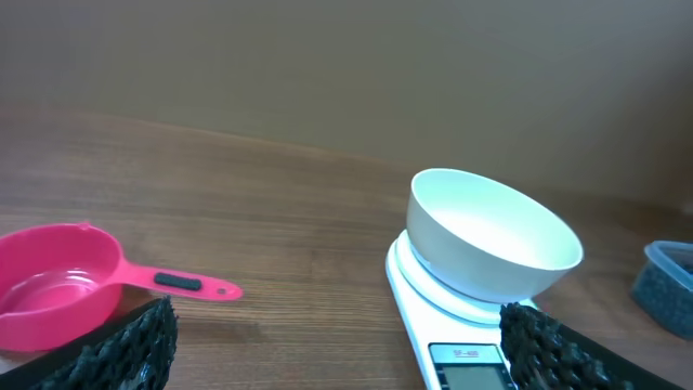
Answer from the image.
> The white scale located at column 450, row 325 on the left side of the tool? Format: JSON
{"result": false}
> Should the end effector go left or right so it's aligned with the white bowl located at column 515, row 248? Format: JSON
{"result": "right"}
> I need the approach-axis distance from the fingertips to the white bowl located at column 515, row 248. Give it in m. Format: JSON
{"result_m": 0.256}
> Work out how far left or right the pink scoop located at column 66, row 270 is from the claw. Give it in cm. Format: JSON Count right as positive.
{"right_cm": -22.2}
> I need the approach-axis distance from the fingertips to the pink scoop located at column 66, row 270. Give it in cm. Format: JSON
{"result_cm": 15.0}
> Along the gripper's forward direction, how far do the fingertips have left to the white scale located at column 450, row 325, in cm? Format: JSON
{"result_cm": 15.7}
